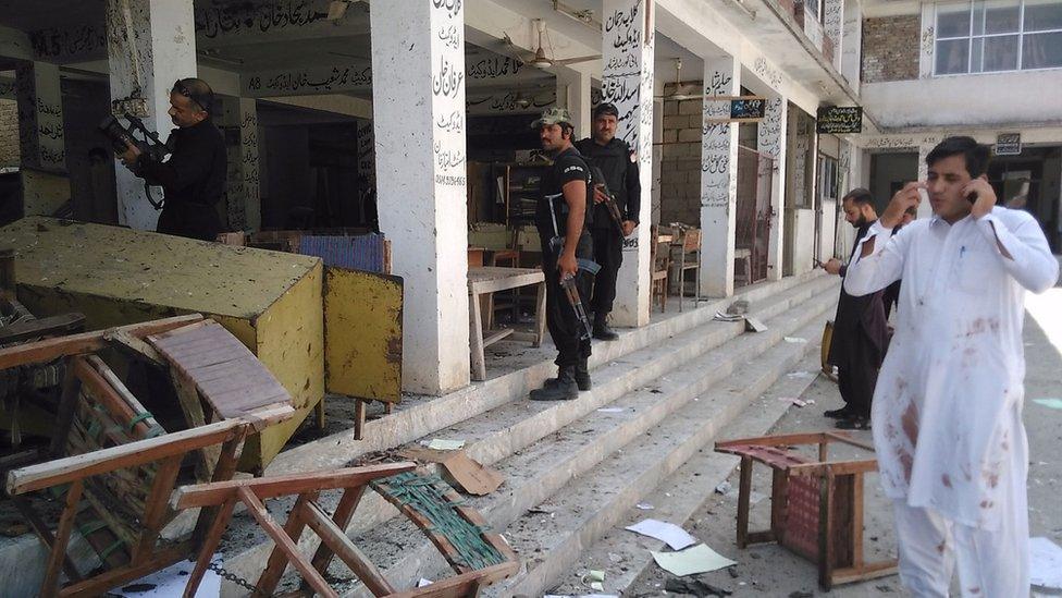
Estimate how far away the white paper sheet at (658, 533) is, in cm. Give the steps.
Edges: (625, 528), (696, 542)
Physical size ≈ 37.9 cm
Size in the image = √((696 − 625)² + (542 − 528)²) = 72 px
Focal length ≈ 730 px
Depth = focal length × physical size ÷ size in the image = 730 × 37.9 ÷ 72 = 384.3 cm
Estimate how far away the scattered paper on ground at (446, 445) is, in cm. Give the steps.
Edges: (427, 443), (465, 445)
Physical size ≈ 19.3 cm
Size in the image = √((465 − 427)² + (445 − 443)²) = 38 px
Depth = focal length × physical size ÷ size in the image = 730 × 19.3 ÷ 38 = 370.8 cm
